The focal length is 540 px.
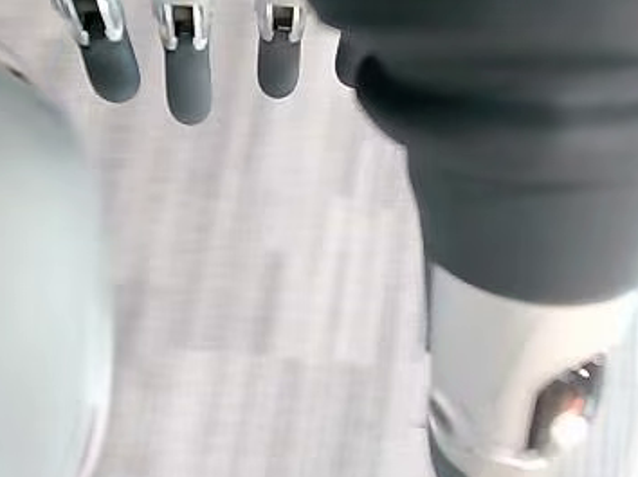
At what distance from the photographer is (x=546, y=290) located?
6.5cm

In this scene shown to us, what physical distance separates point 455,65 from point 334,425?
0.813m

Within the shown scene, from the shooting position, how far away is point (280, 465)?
75.4 cm

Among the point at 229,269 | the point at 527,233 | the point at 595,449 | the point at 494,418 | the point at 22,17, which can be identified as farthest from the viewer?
the point at 595,449

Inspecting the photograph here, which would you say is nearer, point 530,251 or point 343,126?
point 530,251

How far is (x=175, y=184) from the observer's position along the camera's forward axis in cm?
64.3

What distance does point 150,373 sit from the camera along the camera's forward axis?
63.1cm

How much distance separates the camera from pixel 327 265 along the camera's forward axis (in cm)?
80.0

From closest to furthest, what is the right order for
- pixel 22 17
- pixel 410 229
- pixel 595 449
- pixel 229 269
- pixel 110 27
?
pixel 110 27 < pixel 22 17 < pixel 229 269 < pixel 410 229 < pixel 595 449

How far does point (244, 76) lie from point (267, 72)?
21.90 inches

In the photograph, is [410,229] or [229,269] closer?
[229,269]

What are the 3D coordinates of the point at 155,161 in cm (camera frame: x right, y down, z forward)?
(-19.3, -9.2, 62.6)

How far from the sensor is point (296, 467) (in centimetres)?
77.0

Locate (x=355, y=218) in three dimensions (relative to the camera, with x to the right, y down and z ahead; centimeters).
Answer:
(5.5, -3.2, 83.6)

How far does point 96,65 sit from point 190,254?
0.507 meters

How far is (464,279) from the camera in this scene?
69 millimetres

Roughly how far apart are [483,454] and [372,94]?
0.192 feet

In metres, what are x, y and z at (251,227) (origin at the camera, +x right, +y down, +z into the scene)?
(-0.090, -0.016, 0.713)

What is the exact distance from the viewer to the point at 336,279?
2.663ft

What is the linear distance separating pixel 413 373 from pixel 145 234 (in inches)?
20.41

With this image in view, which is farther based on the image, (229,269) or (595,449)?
(595,449)

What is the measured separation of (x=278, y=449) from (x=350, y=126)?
1.553 ft

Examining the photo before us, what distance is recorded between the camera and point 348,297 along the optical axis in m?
0.828
